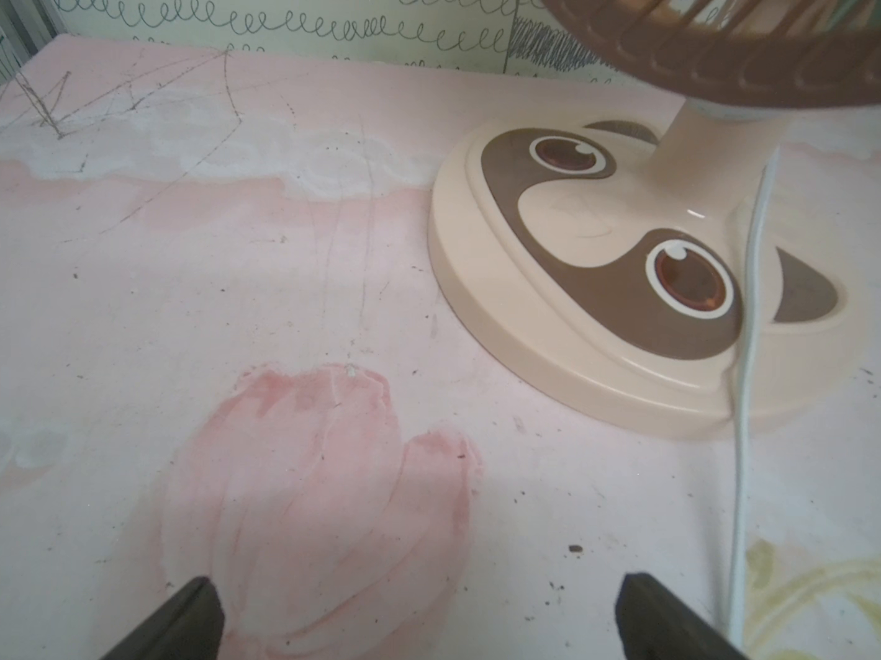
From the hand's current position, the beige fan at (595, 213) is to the right.
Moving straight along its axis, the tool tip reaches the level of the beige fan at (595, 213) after 147 millimeters.
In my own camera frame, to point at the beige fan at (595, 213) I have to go up.
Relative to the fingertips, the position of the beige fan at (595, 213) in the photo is higher.
